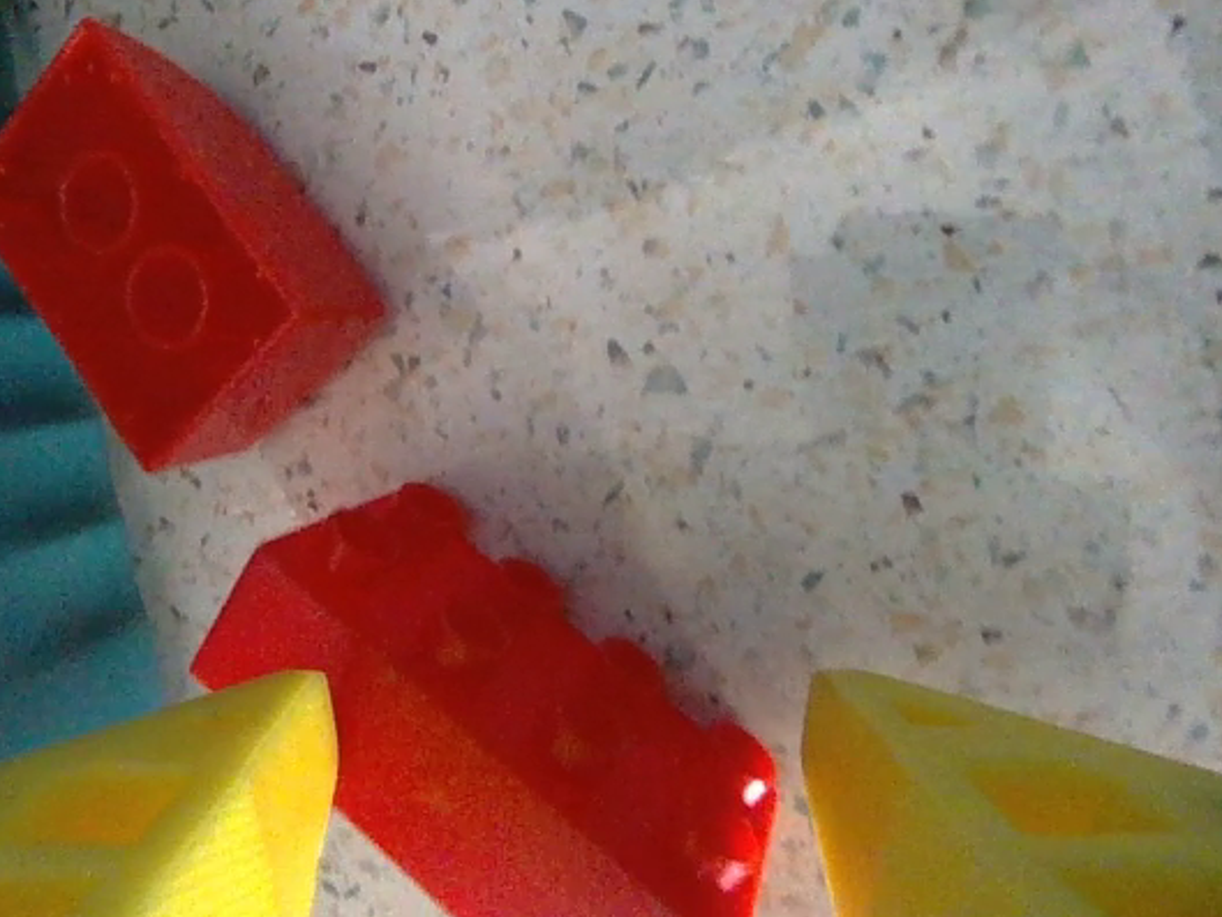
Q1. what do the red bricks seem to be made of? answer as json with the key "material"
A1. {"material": "plastic"}

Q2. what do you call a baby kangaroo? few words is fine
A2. a joey

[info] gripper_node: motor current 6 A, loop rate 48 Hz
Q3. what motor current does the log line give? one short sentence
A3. the motor current is 6 A.

Q4. 4.7 cm of clearance, enough for the shorter red lego at (169, 276)? Write 1 for yes and 0 for no.
A4. 1

Q5. Need depth of the long red lego at (504, 705) from the camera. (Unit: cm)
A5. Around 9.9 cm.

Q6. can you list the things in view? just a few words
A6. two red toy bricks, yellow gripper fingers, a speckled surface, something teal

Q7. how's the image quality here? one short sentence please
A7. it's a bit grainy and soft, but the main things are easy to make out.

